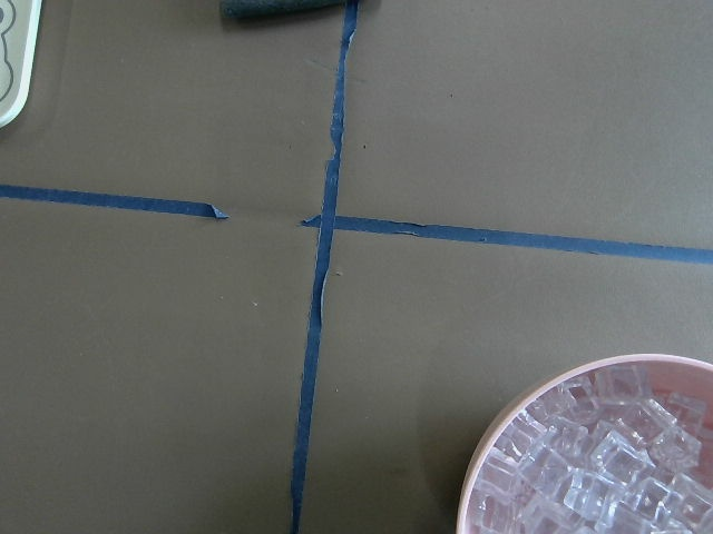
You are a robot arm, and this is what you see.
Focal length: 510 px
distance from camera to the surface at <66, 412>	14.8 inches
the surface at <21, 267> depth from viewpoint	15.1 inches
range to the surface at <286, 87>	15.2 inches
